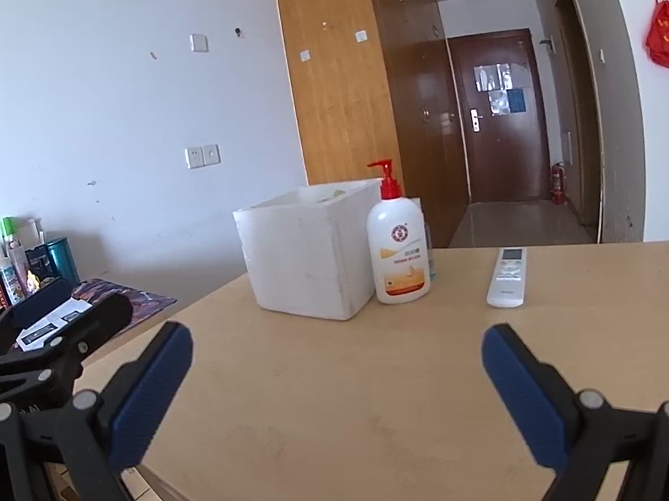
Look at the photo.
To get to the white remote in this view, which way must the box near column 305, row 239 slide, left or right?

right

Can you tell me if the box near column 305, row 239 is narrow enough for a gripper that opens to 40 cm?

Yes.

